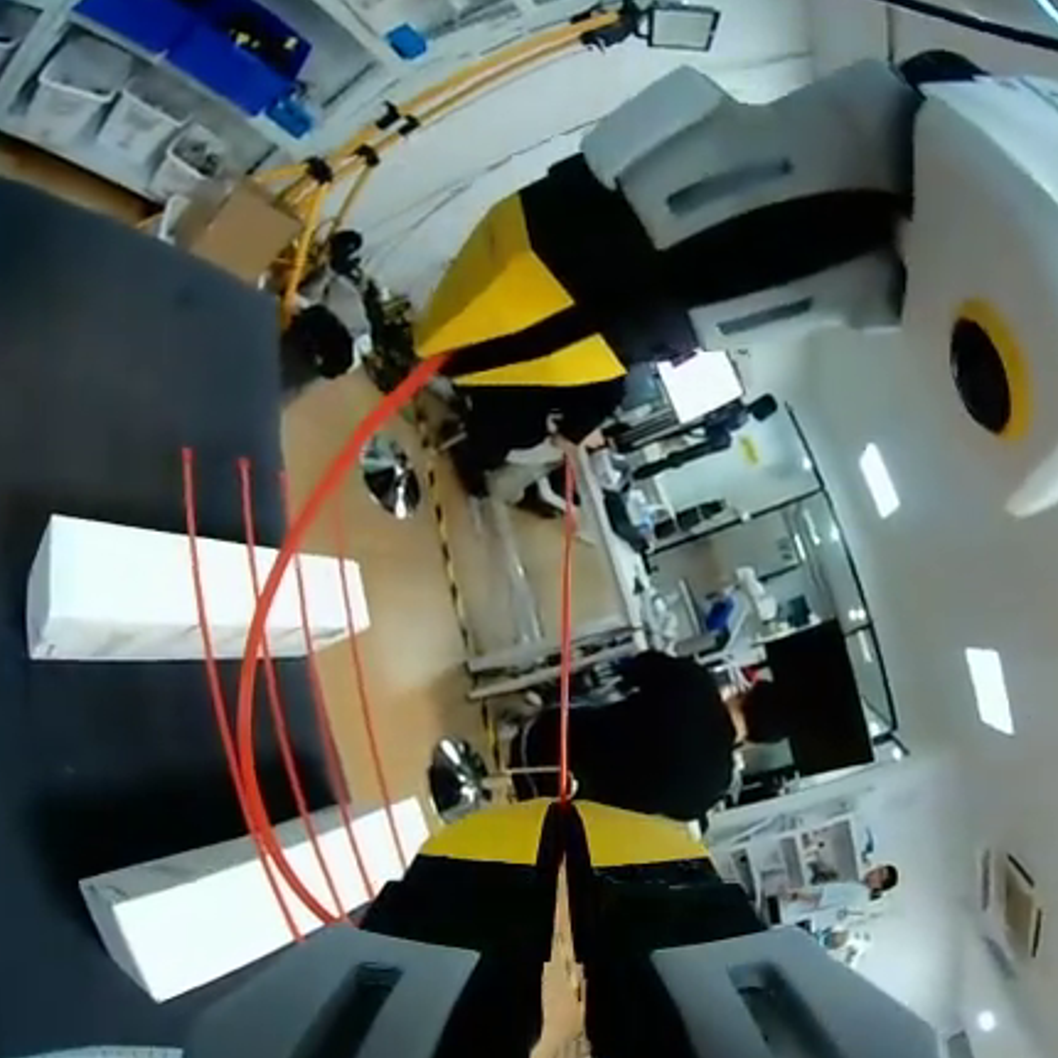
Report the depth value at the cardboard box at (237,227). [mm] 919 mm or so.
